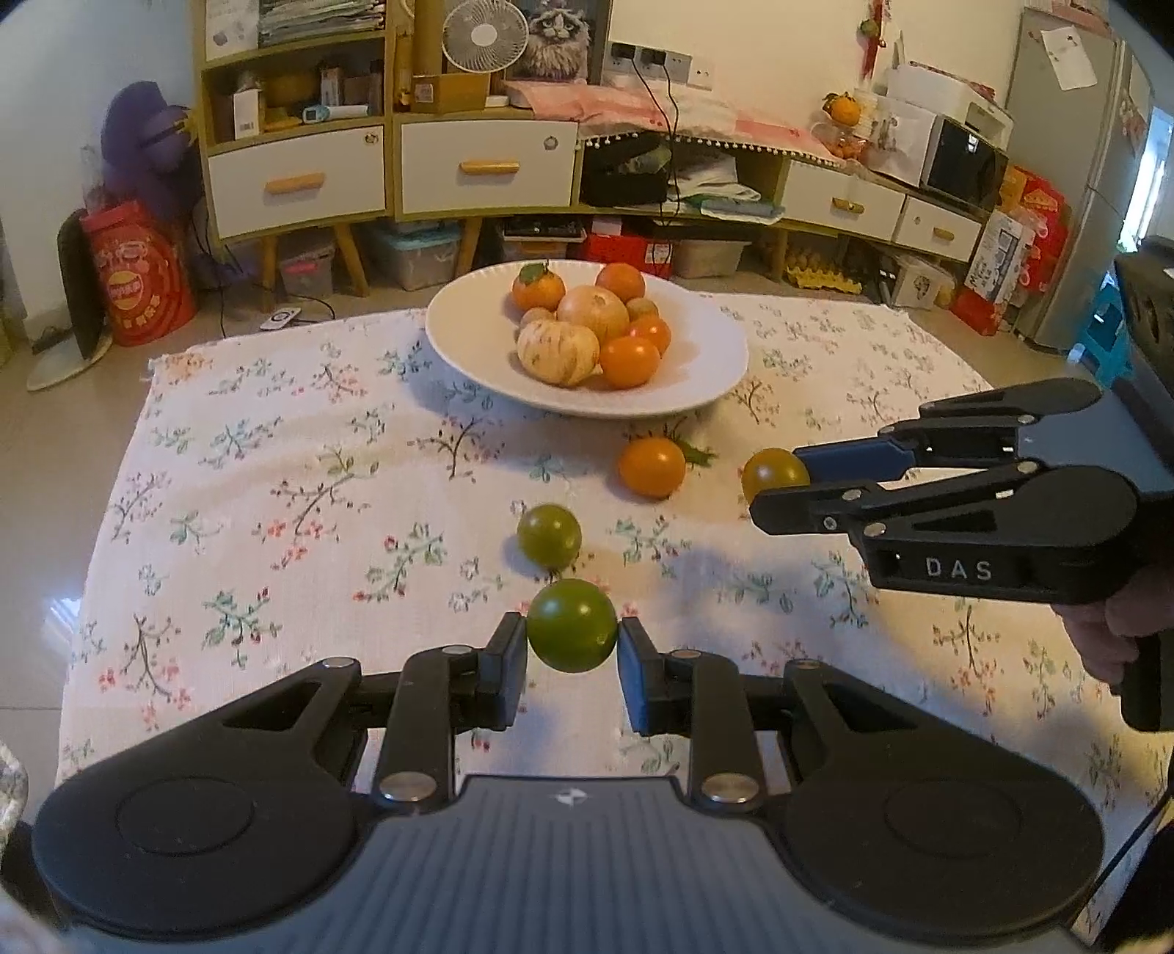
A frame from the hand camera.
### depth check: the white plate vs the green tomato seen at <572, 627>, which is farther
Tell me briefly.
I'd go with the white plate.

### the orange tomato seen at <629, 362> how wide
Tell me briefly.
It measures about 3.8 centimeters.

